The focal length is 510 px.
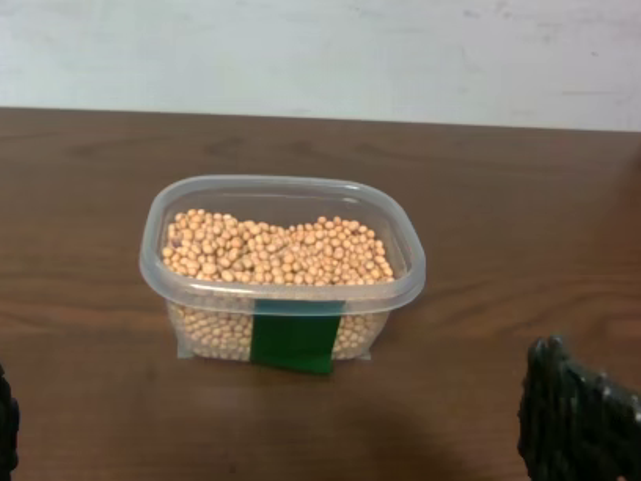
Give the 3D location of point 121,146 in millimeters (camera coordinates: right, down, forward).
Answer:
(-206, -97, 504)

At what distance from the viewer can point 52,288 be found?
331 millimetres

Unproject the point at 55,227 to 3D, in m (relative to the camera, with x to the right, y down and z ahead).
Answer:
(-0.212, -0.010, 0.384)

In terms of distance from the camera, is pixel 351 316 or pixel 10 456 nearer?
pixel 10 456

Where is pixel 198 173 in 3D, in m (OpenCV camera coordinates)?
(-0.118, -0.064, 0.479)

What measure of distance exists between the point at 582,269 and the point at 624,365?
101mm

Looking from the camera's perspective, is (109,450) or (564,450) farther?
(109,450)

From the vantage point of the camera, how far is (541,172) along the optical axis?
572 millimetres

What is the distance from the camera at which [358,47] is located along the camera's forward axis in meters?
0.584

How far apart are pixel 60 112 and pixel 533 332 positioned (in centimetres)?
52.4

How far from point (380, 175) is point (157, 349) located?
302 millimetres

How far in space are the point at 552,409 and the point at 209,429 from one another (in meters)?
0.219

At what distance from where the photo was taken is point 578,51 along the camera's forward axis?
632 millimetres

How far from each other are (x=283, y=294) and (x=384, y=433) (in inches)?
3.86

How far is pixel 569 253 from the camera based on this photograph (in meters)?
0.451

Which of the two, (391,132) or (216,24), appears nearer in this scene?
(216,24)

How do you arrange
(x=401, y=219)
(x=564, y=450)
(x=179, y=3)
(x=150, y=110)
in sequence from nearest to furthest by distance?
(x=564, y=450)
(x=401, y=219)
(x=179, y=3)
(x=150, y=110)

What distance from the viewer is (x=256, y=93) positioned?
1.947 feet

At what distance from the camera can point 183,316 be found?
27.1cm

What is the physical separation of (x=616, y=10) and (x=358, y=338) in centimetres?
54.6

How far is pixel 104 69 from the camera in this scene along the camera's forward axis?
54.3cm

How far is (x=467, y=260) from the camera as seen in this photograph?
16.73 inches

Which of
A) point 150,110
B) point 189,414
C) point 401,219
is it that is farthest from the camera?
point 150,110
